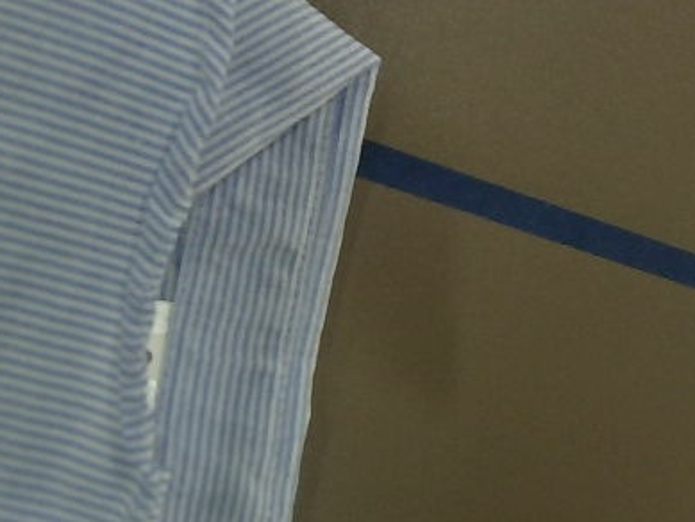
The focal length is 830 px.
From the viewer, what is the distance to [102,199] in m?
0.172

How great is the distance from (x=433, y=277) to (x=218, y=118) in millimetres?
70

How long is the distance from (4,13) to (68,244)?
4.7 cm

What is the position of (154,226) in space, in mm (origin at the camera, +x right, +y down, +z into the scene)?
(-40, -7, 176)

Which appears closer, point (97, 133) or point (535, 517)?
point (97, 133)

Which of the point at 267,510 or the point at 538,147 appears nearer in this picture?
the point at 267,510

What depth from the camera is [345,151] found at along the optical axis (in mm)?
198

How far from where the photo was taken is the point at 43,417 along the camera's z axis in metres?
0.171

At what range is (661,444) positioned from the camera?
0.789ft

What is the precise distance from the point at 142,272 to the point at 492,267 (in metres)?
0.093

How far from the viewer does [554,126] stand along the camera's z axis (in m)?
0.226

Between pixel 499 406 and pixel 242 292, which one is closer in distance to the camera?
pixel 242 292

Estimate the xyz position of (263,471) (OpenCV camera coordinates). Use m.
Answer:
(-0.020, 0.049, 0.198)

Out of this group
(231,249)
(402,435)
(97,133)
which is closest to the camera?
(97,133)

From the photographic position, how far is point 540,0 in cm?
22.3

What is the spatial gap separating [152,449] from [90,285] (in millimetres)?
38

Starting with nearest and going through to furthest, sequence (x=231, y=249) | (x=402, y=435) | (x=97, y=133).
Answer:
(x=97, y=133)
(x=231, y=249)
(x=402, y=435)

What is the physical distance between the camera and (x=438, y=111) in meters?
0.215

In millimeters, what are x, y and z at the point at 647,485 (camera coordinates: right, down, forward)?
(88, 66, 239)

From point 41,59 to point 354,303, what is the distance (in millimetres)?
90

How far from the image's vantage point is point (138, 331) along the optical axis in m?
0.177

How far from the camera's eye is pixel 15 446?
0.170 metres

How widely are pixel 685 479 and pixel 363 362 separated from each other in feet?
0.362
